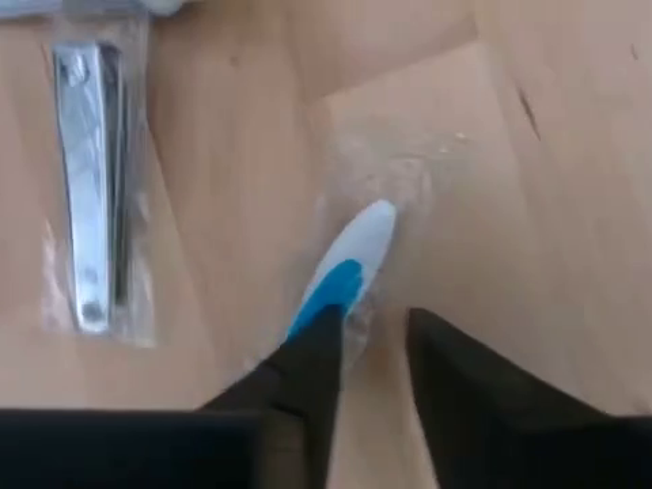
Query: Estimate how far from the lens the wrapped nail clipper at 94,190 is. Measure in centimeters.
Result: 11.7 cm
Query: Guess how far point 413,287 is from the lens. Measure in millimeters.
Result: 102 mm
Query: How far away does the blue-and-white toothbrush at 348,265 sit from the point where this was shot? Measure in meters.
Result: 0.101 m
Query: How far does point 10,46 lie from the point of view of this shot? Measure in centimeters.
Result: 12.5 cm
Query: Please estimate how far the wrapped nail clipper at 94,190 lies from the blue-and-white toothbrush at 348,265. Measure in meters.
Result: 0.070 m
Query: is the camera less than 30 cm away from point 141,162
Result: yes
